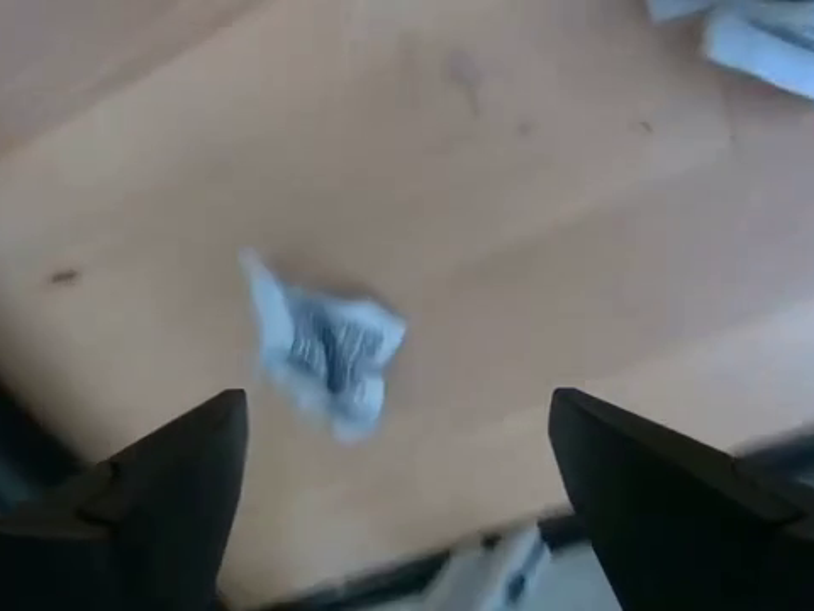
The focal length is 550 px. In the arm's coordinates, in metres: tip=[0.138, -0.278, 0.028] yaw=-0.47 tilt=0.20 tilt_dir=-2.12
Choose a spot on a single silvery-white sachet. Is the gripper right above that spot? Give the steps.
Single silvery-white sachet: at (326, 347)
Going straight down, the gripper lands at: (390, 344)
Offset right in the picture ≈ -0.015 m
Offset up in the picture ≈ 0.000 m
Picture right, in the arm's axes = (cos(yaw), sin(yaw)) = (cos(-0.47), sin(-0.47)) = (0.892, -0.453)
Picture up, in the arm's axes = (-sin(yaw), cos(yaw)) = (0.453, 0.892)
Move = offset right × picture right + offset up × picture up = -0.015 × (0.892, -0.453) + 0.000 × (0.453, 0.892) = (-0.013, 0.007) m
Target = tip + move = (0.138, -0.278) + (-0.013, 0.007) = (0.125, -0.271) m
Distance to move = √((-0.013)² + 0.007²) = 0.015 m
Lined up (within 0.02 m)? 0.015 < 0.02, so yes
